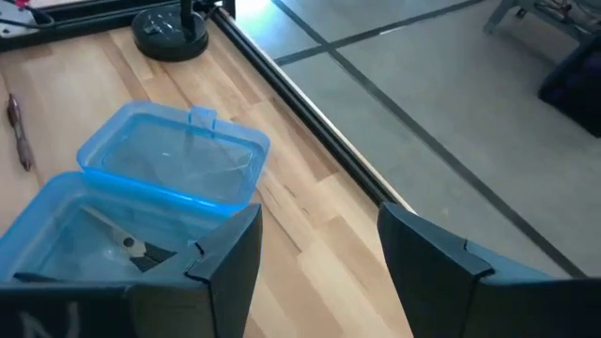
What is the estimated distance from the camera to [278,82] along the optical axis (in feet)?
1.716

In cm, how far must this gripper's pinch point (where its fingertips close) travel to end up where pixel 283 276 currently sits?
27.0

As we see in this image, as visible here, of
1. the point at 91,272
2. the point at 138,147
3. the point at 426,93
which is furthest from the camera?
the point at 426,93

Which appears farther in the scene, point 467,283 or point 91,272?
point 91,272

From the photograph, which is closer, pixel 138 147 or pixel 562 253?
pixel 138 147

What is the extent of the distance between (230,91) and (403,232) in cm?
46.6

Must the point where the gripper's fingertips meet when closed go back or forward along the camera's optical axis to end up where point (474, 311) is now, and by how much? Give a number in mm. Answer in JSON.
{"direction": "back", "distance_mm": 48}

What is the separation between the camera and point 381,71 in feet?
6.690

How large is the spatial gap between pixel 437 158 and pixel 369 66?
0.788 meters

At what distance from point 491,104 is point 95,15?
87.36 inches

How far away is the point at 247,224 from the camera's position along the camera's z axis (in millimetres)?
85

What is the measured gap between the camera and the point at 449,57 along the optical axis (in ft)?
7.422

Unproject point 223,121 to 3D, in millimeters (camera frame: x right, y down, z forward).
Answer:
(-111, -67, 446)

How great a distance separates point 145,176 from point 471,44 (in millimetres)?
2744

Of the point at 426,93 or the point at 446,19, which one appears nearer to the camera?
the point at 426,93

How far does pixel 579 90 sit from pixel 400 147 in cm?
139.3

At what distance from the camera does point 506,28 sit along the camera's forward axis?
2.647 metres

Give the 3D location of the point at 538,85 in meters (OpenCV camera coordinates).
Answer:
(1.763, -0.603, 2.233)

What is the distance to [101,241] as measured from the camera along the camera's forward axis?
340 millimetres

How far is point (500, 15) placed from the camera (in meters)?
2.494

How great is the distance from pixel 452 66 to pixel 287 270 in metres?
2.322

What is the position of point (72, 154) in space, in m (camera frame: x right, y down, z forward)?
(-0.297, -0.017, 0.398)

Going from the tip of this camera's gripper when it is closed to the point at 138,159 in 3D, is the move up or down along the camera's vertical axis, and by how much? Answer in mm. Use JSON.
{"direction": "up", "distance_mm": 30}

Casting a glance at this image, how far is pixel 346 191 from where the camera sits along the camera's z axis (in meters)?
0.434

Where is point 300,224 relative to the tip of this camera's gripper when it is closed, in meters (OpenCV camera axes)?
(-0.010, 0.055, 0.285)

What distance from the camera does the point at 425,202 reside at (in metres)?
1.494

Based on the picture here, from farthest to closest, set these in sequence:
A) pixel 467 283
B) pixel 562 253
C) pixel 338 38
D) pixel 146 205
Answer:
pixel 338 38 → pixel 562 253 → pixel 146 205 → pixel 467 283
